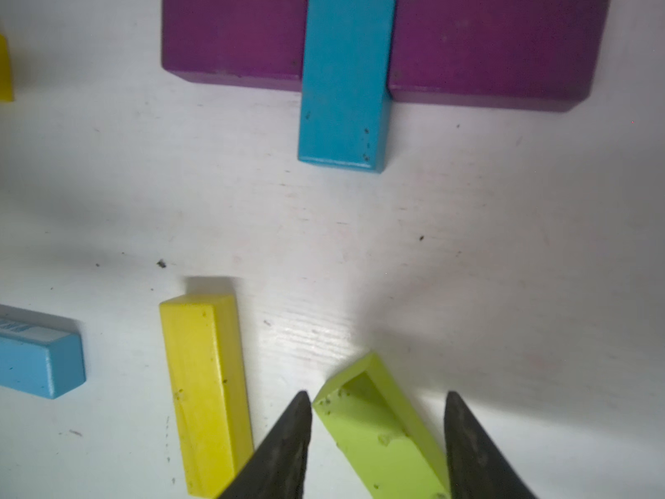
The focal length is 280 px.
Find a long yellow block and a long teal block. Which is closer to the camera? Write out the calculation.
Long yellow block: at (199, 317), depth ≈ 11.9 cm
Long teal block: at (349, 26), depth ≈ 9.3 cm
Compare the depths: 9.3 < 11.9
Answer: long teal block
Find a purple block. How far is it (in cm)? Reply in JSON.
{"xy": [230, 42], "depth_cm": 10.2}
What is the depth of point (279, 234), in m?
0.120
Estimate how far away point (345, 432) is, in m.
0.109
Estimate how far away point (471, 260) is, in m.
0.107
